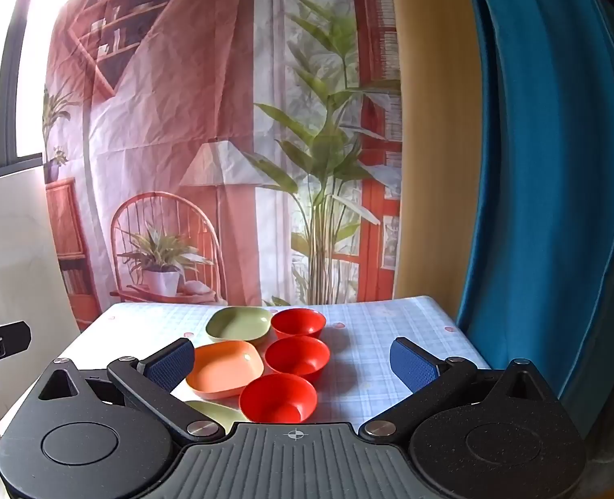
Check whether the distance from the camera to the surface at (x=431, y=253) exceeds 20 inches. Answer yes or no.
Yes.
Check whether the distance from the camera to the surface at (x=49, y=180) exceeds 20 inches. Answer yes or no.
Yes.
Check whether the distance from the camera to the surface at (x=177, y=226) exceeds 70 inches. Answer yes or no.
No.
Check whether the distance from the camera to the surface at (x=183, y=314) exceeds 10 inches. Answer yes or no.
Yes.
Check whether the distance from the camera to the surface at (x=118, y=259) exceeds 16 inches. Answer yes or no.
Yes.
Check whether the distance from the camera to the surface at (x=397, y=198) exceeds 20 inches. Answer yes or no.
Yes.
